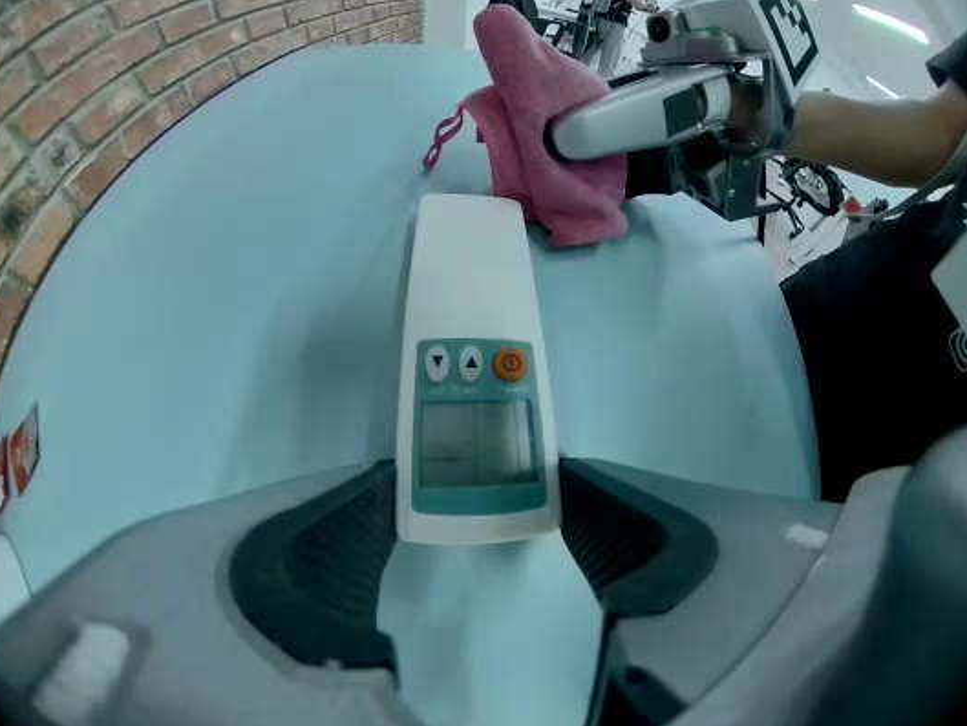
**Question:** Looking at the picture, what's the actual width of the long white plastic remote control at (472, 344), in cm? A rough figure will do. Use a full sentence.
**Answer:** For the long white plastic remote control at (472, 344), the width is 5 cm.

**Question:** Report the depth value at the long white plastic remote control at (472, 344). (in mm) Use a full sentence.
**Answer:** Seen from the camera, the long white plastic remote control at (472, 344) lies at a depth of 100 mm.

